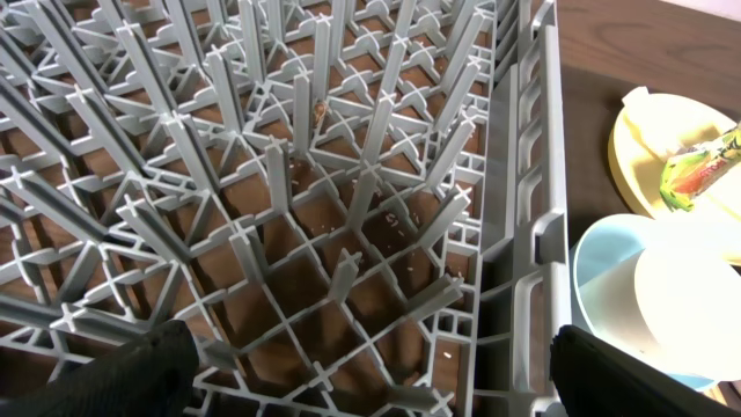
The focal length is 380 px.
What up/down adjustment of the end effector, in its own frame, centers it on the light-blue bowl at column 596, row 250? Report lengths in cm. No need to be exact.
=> Down 8 cm
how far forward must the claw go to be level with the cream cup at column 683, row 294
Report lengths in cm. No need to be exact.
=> 9 cm
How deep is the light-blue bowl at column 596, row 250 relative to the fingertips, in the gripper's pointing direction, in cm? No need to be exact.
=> 17 cm
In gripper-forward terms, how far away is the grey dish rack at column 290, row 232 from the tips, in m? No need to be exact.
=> 0.17 m
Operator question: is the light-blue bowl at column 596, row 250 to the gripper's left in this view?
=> No
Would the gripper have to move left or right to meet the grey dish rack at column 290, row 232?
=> Left
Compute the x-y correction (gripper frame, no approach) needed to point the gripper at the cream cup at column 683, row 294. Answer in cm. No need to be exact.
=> Right 17 cm, then down 6 cm
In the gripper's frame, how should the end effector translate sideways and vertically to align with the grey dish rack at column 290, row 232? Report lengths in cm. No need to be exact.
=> Left 6 cm, then down 6 cm
